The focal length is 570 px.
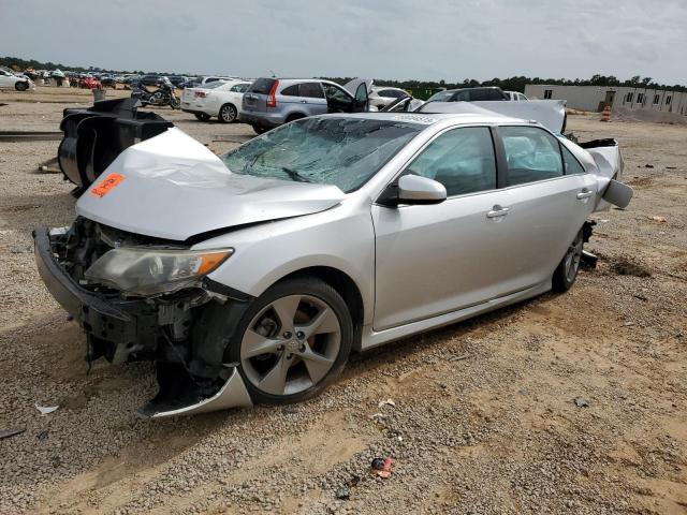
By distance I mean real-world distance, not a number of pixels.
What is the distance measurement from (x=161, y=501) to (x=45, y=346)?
5.83 feet

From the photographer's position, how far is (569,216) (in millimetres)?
4488

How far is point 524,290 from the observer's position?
171 inches

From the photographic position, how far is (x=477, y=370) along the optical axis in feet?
11.8

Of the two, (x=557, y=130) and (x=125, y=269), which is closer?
(x=125, y=269)

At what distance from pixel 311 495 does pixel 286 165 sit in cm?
207

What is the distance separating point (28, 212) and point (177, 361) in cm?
553

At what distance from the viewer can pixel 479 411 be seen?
10.3 feet

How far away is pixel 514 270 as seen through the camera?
4.12 metres

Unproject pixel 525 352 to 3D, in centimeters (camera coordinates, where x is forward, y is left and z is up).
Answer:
(391, -125, -65)

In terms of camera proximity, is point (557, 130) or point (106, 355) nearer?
point (106, 355)

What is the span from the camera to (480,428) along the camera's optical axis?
2.99 metres

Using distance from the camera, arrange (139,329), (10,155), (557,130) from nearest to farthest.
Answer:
(139,329), (557,130), (10,155)

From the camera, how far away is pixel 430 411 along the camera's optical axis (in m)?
3.13

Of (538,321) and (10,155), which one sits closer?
(538,321)

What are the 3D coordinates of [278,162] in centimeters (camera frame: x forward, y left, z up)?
(381, 44, 64)

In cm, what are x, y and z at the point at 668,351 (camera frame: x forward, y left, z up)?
(407, -232, -67)

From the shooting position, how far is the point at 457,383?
3.44 m

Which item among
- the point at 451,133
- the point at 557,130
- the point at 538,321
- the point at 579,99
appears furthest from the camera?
the point at 579,99

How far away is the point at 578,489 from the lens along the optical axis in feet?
8.41

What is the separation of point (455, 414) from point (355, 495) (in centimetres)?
87

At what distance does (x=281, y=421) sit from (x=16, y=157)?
10.6m

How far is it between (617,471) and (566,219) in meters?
2.23
